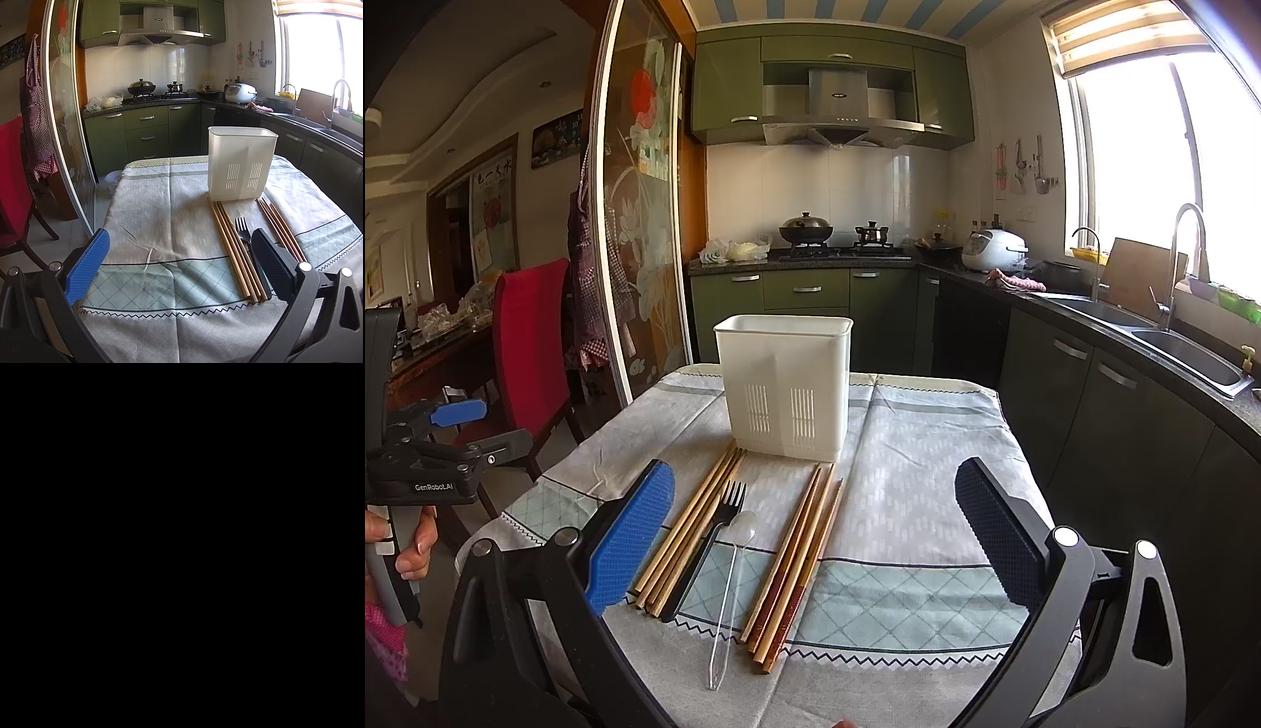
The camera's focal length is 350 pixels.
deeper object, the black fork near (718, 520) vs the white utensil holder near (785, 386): The white utensil holder
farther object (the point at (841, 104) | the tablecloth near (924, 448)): The point at (841, 104)
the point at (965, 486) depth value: 0.10 metres
